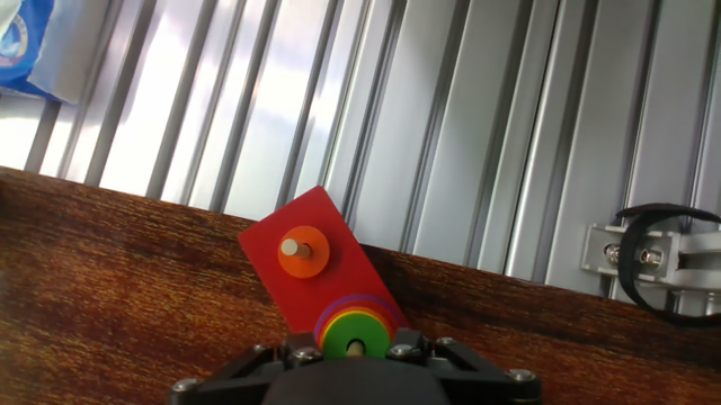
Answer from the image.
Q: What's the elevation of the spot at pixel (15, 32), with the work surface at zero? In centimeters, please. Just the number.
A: 4.1
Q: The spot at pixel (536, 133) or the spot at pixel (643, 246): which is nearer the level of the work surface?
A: spot at pixel (536, 133)
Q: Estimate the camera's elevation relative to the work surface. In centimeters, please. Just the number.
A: 30.7
